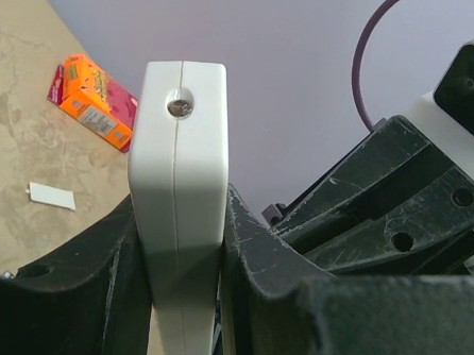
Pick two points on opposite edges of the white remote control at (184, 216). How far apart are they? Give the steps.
Physical size ~ 1.9 cm
Edge pixels: (135, 216), (223, 216)
Size in the image = 223 - 135 = 88 px
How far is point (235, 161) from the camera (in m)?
0.806
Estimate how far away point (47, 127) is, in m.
0.554
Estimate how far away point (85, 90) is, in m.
0.597
